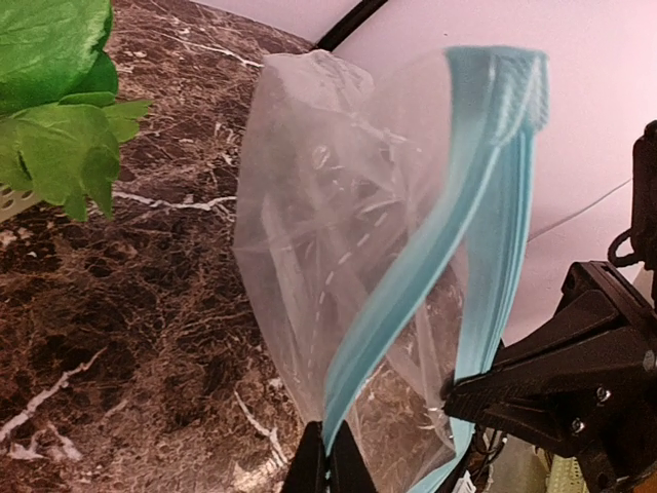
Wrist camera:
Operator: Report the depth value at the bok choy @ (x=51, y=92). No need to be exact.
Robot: 5 inches
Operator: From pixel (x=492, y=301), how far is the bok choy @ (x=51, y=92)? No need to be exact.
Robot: 8 inches
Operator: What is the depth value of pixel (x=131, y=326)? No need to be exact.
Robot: 8 inches
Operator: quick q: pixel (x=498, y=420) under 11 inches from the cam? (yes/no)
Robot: yes
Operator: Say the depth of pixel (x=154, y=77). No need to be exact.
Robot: 12 inches
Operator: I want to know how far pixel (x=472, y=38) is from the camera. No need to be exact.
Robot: 22 inches
